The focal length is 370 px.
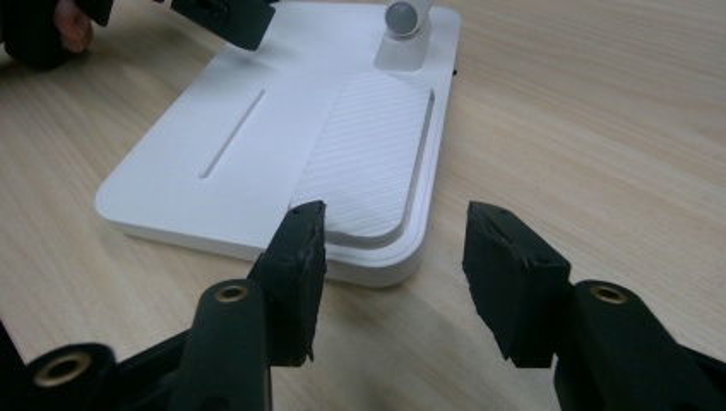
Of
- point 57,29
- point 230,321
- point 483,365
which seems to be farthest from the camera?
point 57,29

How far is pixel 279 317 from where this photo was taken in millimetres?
69

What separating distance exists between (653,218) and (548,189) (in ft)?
0.123

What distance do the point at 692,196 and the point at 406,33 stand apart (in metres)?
0.135

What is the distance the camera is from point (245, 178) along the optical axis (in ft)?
0.437

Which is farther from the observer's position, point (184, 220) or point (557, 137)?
point (557, 137)

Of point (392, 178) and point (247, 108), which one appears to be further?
point (247, 108)

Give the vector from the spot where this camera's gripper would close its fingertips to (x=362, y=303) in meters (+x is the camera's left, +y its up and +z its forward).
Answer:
(0.009, -0.026, 0.008)

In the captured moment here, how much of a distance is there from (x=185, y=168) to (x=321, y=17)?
11.7 centimetres

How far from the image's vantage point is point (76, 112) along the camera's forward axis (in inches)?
7.33

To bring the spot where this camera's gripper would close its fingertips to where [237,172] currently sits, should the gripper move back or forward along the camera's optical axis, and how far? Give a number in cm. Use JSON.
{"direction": "forward", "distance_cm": 2.5}

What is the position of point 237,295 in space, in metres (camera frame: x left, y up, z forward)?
(0.022, -0.016, 0.066)

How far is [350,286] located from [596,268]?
84mm

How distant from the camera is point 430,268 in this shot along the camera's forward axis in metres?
0.128

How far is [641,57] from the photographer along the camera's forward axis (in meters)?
0.203

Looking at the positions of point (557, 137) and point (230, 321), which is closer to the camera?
point (230, 321)

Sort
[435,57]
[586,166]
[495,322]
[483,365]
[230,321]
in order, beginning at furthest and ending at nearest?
[435,57], [586,166], [483,365], [495,322], [230,321]

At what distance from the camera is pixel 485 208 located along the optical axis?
0.305 feet

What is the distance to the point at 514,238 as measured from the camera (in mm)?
77

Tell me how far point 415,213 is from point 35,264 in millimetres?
137

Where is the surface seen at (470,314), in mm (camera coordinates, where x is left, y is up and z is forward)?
(-34, -35, 118)

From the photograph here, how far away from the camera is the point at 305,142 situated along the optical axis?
0.481 feet

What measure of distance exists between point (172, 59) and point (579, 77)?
0.225 meters

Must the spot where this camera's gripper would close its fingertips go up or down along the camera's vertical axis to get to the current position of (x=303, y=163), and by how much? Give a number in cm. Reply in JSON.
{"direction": "up", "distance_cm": 2.2}

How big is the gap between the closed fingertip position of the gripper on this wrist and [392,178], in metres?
0.025

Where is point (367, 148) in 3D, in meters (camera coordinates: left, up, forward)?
(-0.002, 0.020, 0.131)

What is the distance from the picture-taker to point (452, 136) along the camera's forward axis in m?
0.168
